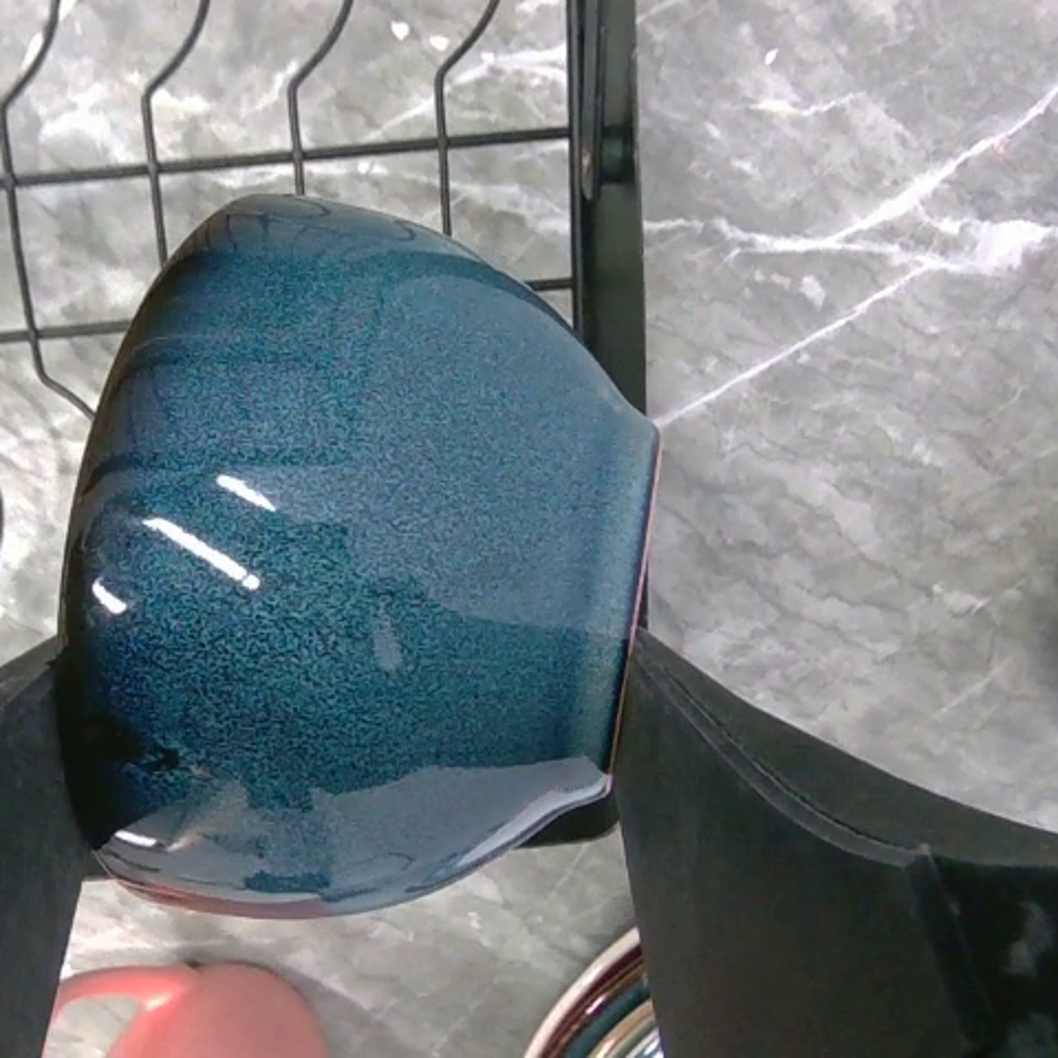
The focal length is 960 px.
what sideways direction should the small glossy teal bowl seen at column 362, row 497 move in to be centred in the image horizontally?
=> right
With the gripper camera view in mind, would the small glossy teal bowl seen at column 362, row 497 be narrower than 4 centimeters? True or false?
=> False
